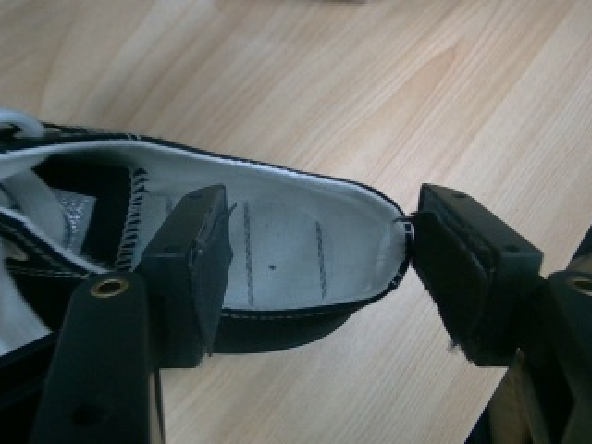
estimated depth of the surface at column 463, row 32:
21.8 cm.
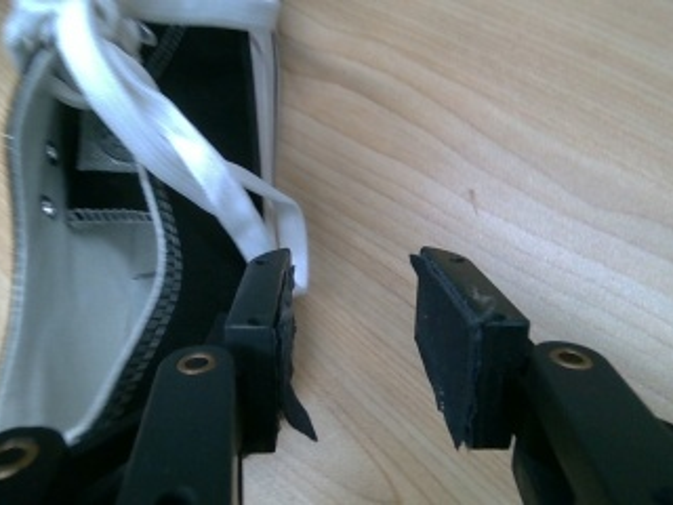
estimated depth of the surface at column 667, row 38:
18.0 cm.
